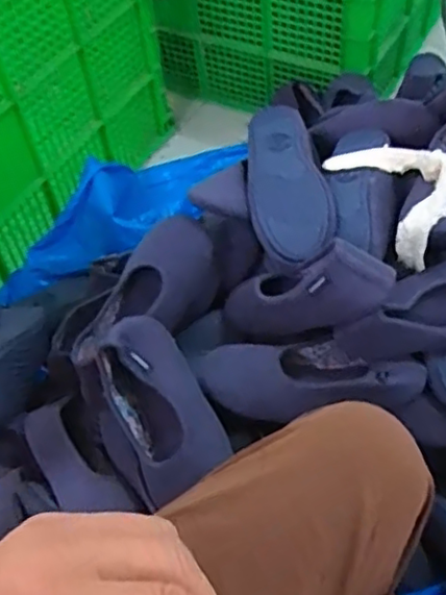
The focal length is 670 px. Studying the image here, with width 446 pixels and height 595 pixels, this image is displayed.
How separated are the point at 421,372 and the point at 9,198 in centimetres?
69.6

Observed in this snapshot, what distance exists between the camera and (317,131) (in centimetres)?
97.2

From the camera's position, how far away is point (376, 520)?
1.372ft

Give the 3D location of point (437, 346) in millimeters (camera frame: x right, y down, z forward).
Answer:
(248, 57, 758)

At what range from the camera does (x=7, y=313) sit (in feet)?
3.21

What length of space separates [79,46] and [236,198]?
1.533 ft

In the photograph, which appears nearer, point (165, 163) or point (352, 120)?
point (352, 120)

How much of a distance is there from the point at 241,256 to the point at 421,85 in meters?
0.47

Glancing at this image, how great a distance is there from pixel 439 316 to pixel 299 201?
0.23 meters

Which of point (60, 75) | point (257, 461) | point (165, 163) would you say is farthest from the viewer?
point (165, 163)

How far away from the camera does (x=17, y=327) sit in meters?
0.91

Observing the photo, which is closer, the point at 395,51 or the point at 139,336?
the point at 139,336

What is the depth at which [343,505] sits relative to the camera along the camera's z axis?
16.14 inches

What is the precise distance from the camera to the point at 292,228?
0.86 metres

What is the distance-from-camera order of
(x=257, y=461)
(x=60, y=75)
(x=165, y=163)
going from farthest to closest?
(x=165, y=163), (x=60, y=75), (x=257, y=461)

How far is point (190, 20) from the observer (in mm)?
1331

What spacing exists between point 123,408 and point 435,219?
1.346ft

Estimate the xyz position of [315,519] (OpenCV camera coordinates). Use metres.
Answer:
(0.057, 0.137, 0.405)

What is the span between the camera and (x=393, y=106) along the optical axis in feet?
2.99

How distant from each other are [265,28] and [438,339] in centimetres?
80.9

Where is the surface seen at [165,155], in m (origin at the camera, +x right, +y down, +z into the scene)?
(-0.116, -0.287, 1.387)

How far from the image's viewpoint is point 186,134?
1429 mm

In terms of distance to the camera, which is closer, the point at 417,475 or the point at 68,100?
the point at 417,475
